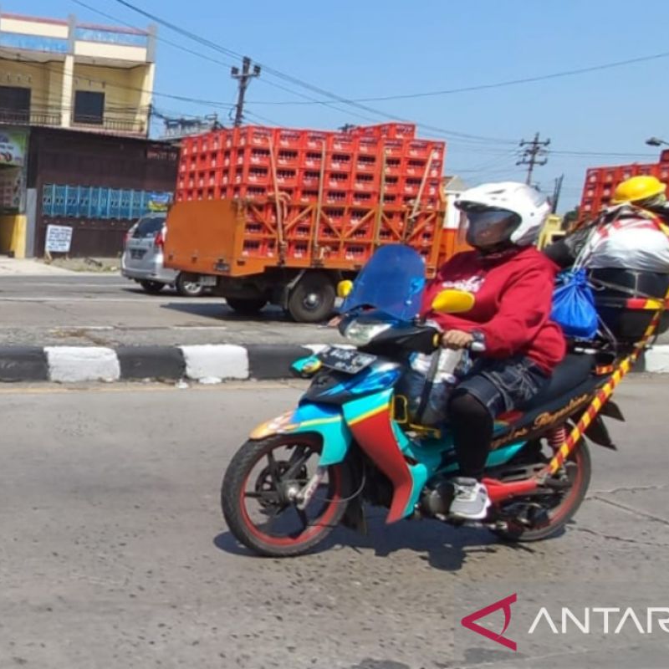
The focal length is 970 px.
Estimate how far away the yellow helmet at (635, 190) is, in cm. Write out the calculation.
Opposite edges: (613, 190), (666, 189)
Real size ≈ 25.0 cm
Size in pixels = √((666 − 613)² + (190 − 189)²) = 53 px
Distance = focal length × real size / size in pixels = 970 × 25.0 / 53 = 457.5 cm
